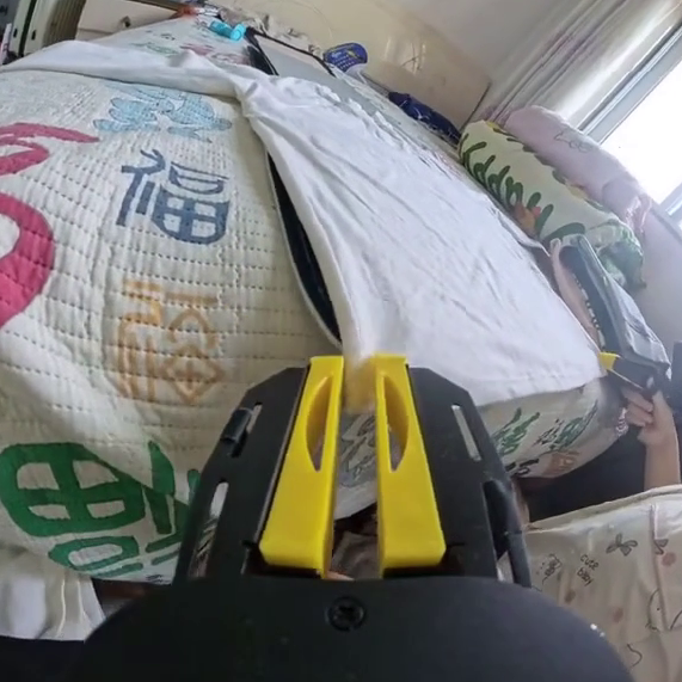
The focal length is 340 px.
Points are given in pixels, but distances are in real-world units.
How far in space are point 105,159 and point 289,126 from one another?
0.449 meters

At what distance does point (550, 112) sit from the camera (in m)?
2.306

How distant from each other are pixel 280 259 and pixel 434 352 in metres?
0.235

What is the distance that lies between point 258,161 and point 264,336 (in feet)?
1.230

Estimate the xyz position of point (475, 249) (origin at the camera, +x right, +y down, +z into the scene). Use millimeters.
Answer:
(328, -227, 765)

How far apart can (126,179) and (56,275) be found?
18.0cm

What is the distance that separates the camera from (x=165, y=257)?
1.130 feet

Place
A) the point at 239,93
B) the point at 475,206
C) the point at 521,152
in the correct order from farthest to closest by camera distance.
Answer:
1. the point at 521,152
2. the point at 475,206
3. the point at 239,93

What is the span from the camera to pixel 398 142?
1124mm

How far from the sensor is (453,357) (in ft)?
1.484

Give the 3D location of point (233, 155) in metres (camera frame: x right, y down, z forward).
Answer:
(-0.192, -0.326, 0.527)

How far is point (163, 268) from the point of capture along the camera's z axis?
1.110 ft

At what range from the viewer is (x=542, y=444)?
96.8 centimetres

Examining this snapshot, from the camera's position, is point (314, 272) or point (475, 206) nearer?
point (314, 272)

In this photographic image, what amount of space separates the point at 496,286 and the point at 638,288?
2623mm

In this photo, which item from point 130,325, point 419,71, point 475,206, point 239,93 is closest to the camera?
point 130,325

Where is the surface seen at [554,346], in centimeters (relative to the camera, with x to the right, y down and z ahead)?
(48.9, 1.1, 67.5)

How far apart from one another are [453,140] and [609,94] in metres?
2.122

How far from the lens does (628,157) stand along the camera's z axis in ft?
8.237

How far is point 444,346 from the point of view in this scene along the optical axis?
0.453m

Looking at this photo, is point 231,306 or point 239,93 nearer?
point 231,306

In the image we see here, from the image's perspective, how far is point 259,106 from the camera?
681 mm

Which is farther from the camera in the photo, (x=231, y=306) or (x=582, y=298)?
(x=582, y=298)
